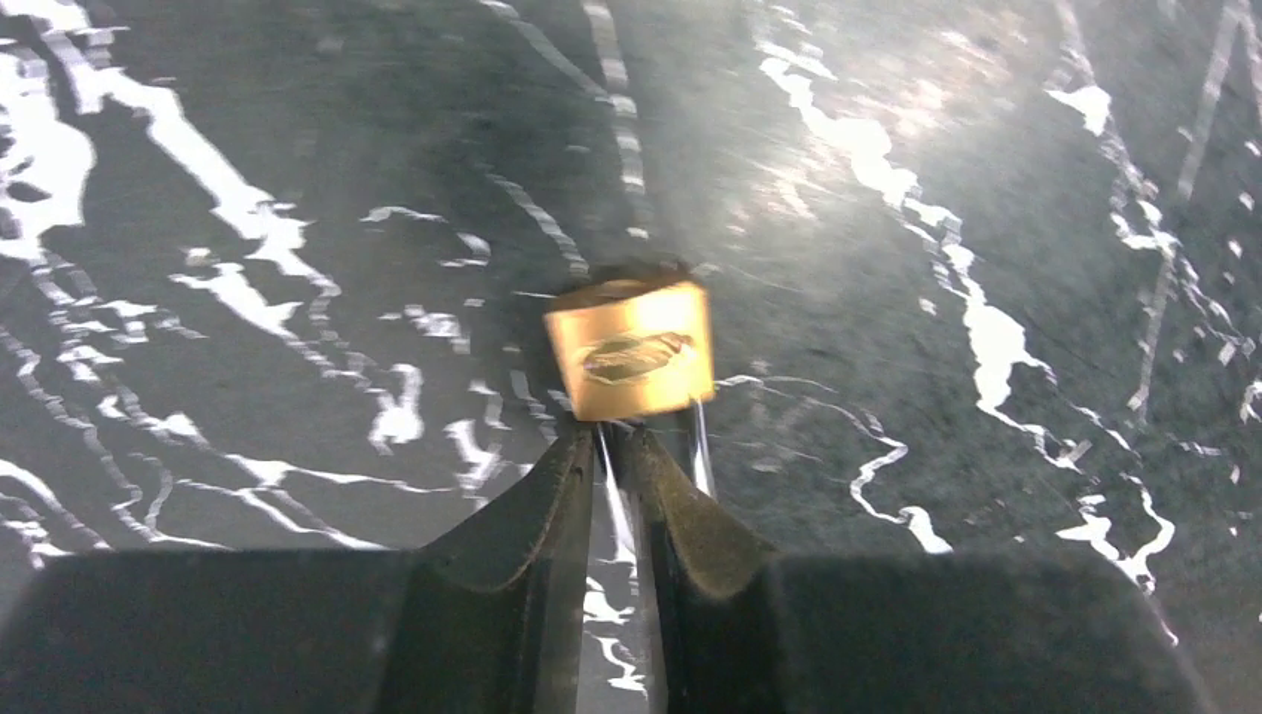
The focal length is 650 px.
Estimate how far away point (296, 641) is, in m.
0.031
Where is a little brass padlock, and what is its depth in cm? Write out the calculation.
Location: (628, 326)
Endpoints: (558, 359), (710, 334)
Size in pixels = sqrt((710 - 558)^2 + (359 - 334)^2) = 154 px
Real size ≈ 3.1 cm
Depth = focal length * real size / size in pixels = 650 * 3.1 / 154 = 13.1 cm
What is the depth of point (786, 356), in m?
0.144
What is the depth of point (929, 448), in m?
0.158
